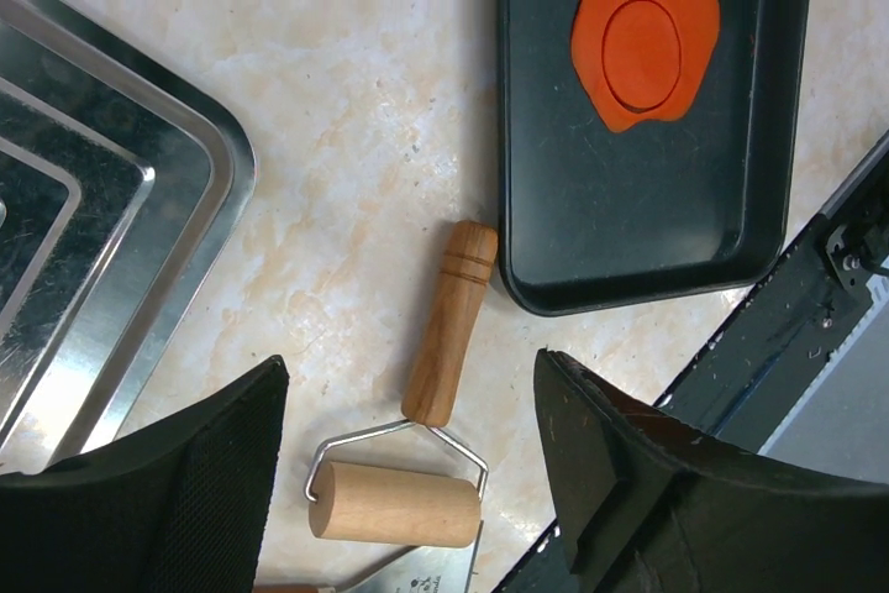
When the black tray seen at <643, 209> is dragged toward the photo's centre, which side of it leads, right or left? left
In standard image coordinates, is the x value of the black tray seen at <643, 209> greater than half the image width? yes
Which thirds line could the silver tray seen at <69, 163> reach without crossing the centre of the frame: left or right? left
